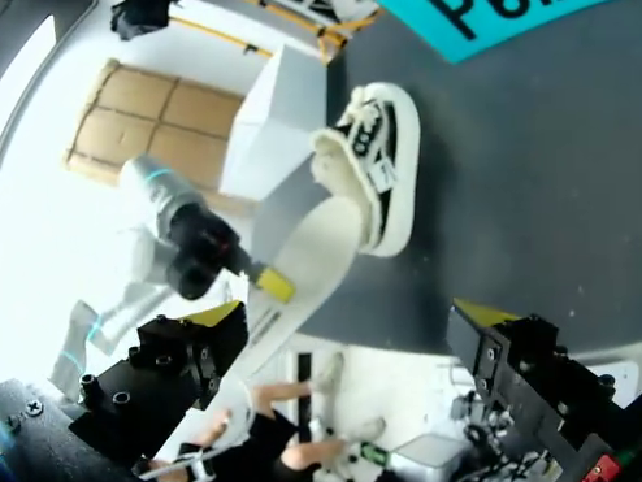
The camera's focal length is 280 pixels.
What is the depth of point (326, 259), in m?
0.289
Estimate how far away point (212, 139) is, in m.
1.489
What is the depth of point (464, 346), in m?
0.087
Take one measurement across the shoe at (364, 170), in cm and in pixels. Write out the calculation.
Physical size ≈ 13.8 cm
Edges: (312, 170), (416, 170)
Apparent size = 416 - 312 = 104 px
